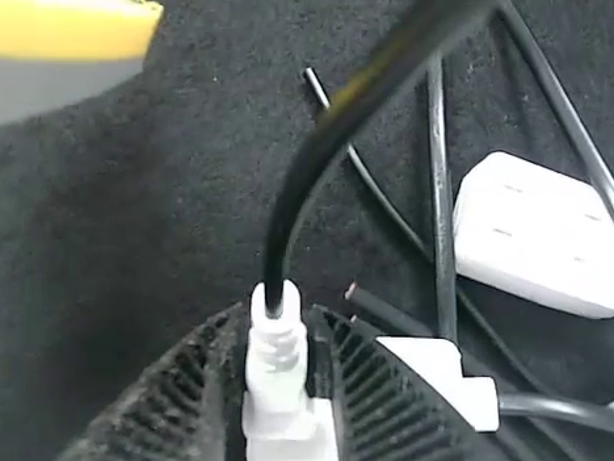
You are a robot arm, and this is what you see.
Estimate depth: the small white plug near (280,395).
The camera is 12.1 centimeters from the small white plug near (280,395).

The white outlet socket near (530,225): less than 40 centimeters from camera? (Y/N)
Y

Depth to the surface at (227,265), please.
Somewhere near 15.7 centimeters.

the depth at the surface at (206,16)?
Its depth is about 17.4 centimeters.

